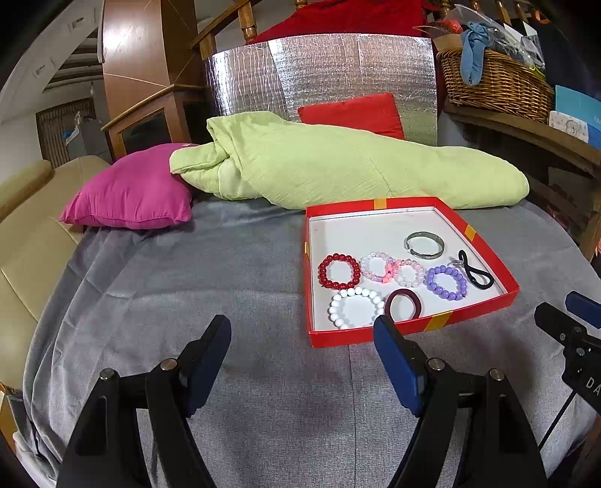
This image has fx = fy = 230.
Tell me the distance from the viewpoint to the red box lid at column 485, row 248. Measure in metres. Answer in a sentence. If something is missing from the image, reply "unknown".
The red box lid at column 485, row 248 sits about 0.258 m away.
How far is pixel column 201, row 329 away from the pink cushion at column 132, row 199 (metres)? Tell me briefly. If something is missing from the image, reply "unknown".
Estimated: 0.394 m.
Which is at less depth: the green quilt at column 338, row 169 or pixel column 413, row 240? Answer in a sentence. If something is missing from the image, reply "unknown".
That's pixel column 413, row 240.
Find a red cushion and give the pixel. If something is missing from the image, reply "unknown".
column 353, row 115
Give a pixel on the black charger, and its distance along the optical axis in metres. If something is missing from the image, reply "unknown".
unknown
